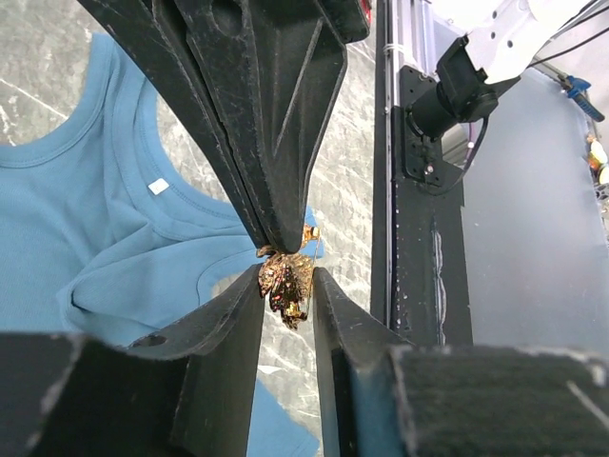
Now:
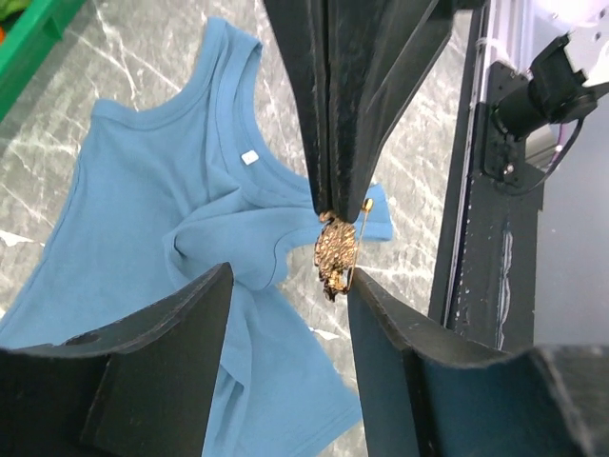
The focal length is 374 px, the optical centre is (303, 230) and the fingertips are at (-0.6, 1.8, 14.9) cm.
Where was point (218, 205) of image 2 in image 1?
[124, 245]
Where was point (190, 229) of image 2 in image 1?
[91, 279]
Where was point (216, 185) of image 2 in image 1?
[120, 222]
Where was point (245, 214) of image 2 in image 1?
[159, 252]
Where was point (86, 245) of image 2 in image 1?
out of view
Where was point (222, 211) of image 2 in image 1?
[129, 252]
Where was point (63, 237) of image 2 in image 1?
out of view
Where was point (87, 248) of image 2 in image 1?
out of view
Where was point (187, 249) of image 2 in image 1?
[90, 303]
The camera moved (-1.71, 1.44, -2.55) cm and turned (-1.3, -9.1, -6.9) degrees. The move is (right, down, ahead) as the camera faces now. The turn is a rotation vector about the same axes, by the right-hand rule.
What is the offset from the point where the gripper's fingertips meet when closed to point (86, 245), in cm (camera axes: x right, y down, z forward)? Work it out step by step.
Same point in image 1: out of view, so can't triangulate
Estimated depth ~ 32.9 cm
Right of the camera ~ -19.3 cm
Down from the camera ~ 1.3 cm
From the fingertips = (right, down, depth) - fingertips = (-19.3, 1.3, 32.9) - (-0.6, 1.8, 14.9) = (-18.7, -0.5, 18.0) cm
If I closed now, would that point be between the fingertips? no
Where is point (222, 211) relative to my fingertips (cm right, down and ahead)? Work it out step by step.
Same point in image 1: (129, 252)
Lens distortion: small
Without the rotation = (129, 252) rotated by (1.3, 9.1, 6.9) degrees = (196, 226)
Parallax in x = 196 - 222 = -26 px
Pixels from centre = 196 - 303 = -107 px
Depth = (focal length * move right - pixels from centre * move ahead) / parallax = (374 * (-1.71) - (-107) * (-2.55)) / (-26) = (-639.54 - 272.85) / (-26) = -912.39 / (-26) = 35.1 cm
Right of the camera = (x - centre x) * depth / focal length = (222 - 303) * 35.1 / 374 = -7.6 cm
Down from the camera = (y - centre y) * depth / focal length = (211 - 230) * 35.1 / 374 = -1.8 cm
From the fingertips = (right, down, depth) - fingertips = (-7.6, -1.8, 35.1) - (-0.6, 1.8, 14.9) = (-7.0, -3.6, 20.2) cm
If I closed now, would that point be between the fingertips? no
